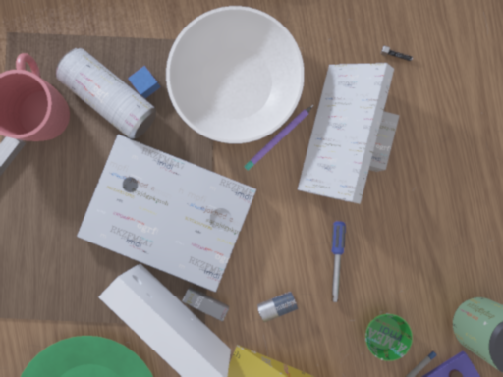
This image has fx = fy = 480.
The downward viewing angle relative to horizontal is 89°.
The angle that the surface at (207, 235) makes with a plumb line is 90°.
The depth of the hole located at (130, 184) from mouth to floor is 20 millimetres.
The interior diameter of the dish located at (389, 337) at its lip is 60 millimetres.
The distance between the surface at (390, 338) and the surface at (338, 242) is 152 millimetres.
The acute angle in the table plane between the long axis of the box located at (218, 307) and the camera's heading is 63°.
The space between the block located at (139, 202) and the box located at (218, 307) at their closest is 12 millimetres.
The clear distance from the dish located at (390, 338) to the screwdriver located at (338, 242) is 50 millimetres.
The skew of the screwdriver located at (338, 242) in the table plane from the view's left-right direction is 86°.
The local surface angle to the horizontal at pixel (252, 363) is 34°.
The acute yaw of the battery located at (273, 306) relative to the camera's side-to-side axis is 22°.
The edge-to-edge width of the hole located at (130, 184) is 22 millimetres.
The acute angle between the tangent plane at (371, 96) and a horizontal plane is 45°.
